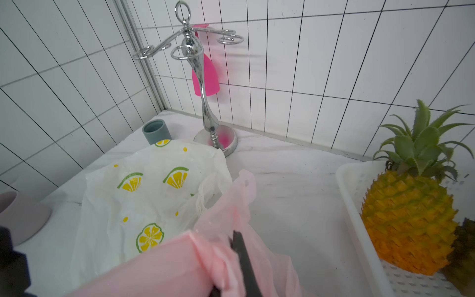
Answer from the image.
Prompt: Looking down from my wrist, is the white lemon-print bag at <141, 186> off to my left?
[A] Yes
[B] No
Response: [A] Yes

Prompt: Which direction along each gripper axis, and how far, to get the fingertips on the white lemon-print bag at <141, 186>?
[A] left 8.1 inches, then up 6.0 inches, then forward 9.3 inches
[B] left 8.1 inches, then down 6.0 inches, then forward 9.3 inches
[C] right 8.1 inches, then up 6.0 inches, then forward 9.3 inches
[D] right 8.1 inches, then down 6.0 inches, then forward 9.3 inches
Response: [B] left 8.1 inches, then down 6.0 inches, then forward 9.3 inches

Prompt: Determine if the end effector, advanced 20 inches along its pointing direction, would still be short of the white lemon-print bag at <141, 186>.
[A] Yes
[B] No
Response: [B] No

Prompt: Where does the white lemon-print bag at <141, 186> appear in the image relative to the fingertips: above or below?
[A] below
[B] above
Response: [B] above

